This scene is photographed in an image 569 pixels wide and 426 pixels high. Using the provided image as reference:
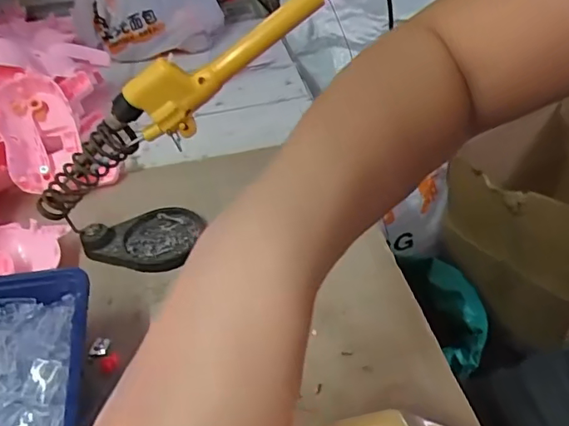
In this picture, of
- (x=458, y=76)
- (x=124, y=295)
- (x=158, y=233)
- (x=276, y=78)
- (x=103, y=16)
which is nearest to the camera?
(x=458, y=76)

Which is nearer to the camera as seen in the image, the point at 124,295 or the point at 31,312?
the point at 31,312

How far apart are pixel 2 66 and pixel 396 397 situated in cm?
47.3

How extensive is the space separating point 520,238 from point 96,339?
64.9 centimetres

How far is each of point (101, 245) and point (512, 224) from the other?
609 millimetres

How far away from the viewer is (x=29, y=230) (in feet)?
1.367

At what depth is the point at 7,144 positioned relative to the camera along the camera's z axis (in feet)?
1.564

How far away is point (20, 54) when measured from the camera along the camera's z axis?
53.5cm

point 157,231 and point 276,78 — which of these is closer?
point 157,231

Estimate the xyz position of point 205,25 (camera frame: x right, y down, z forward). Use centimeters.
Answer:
(-11.8, -28.1, 78.3)

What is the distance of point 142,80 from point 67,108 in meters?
0.195

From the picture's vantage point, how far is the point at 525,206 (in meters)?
0.769

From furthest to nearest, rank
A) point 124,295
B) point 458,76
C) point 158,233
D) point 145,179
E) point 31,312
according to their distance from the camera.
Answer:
1. point 145,179
2. point 158,233
3. point 124,295
4. point 31,312
5. point 458,76

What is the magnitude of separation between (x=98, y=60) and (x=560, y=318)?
83.6 centimetres

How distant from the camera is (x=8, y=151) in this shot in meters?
0.478

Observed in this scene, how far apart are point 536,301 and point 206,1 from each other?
2.414 ft

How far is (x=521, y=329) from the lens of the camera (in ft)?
2.990

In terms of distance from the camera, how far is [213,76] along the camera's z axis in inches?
13.81

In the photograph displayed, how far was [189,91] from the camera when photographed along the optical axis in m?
0.351

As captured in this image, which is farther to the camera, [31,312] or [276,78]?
[276,78]

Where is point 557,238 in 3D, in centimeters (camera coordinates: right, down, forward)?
(40.4, 3.7, 77.2)

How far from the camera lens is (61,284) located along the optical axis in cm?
32.1

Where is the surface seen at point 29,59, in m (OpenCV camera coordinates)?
(-0.268, -0.161, 0.549)
